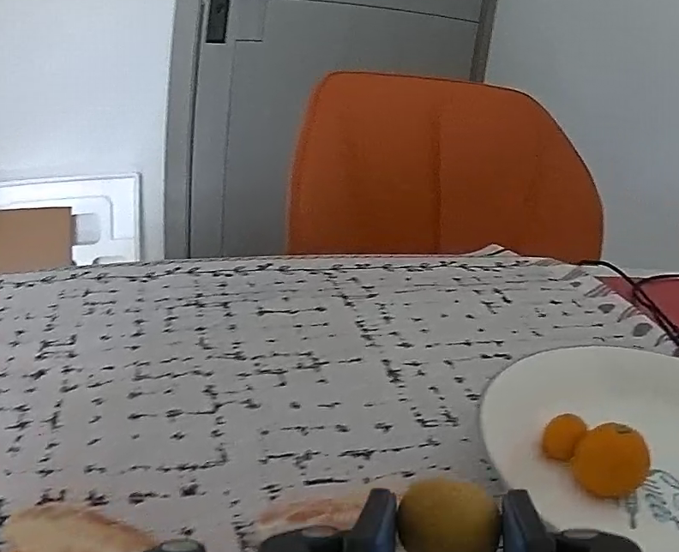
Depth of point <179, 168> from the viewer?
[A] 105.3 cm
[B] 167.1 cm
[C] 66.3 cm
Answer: B
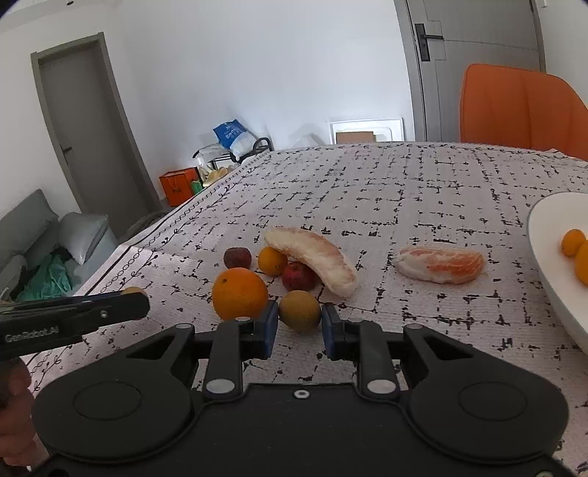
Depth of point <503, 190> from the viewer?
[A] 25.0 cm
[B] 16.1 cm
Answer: A
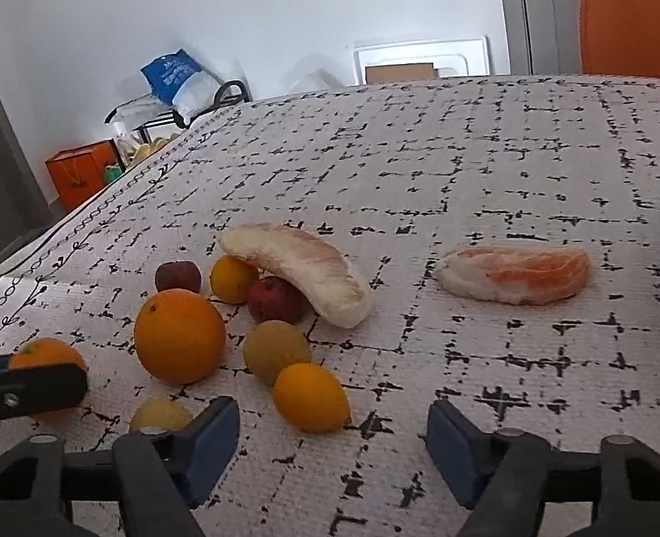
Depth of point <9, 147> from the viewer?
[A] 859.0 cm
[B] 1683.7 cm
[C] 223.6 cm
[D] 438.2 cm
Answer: C
